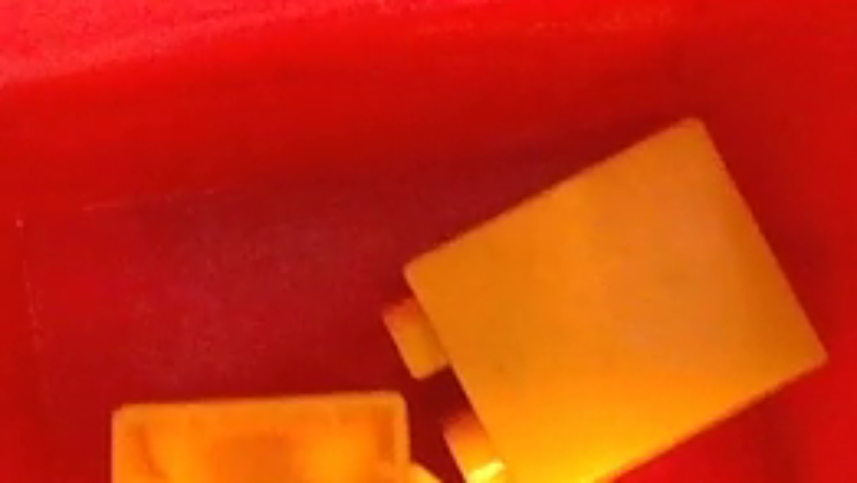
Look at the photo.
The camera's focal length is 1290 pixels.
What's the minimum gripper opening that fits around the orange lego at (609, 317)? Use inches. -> Close to 1.5 inches.
